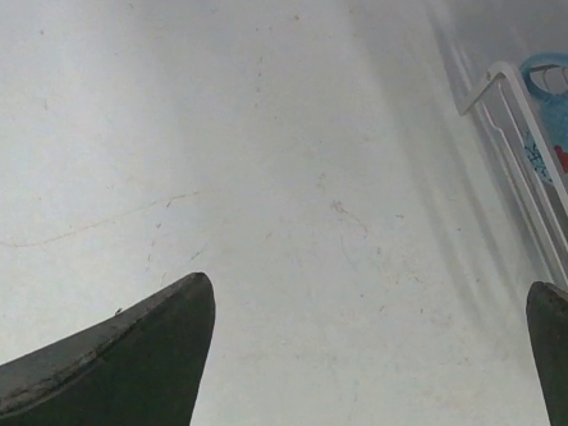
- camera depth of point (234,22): 0.519 metres
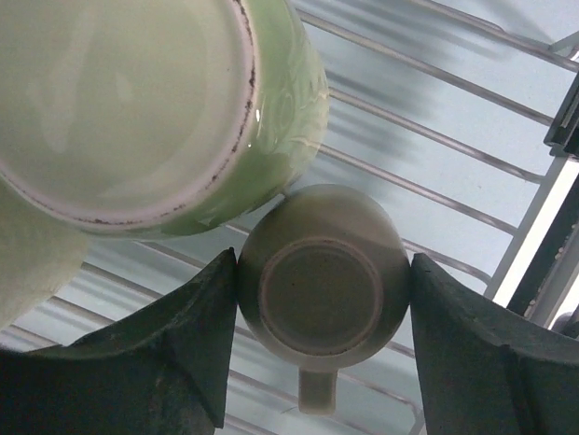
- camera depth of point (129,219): 0.096 metres
